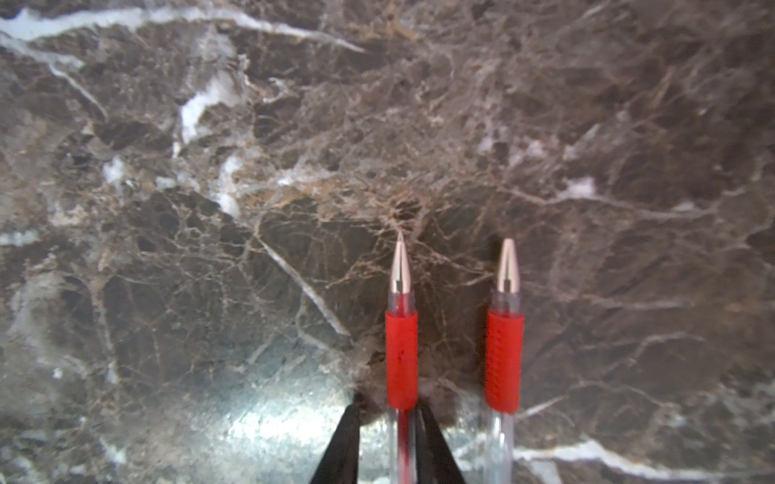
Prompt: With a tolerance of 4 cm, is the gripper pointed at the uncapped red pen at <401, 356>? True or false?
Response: true

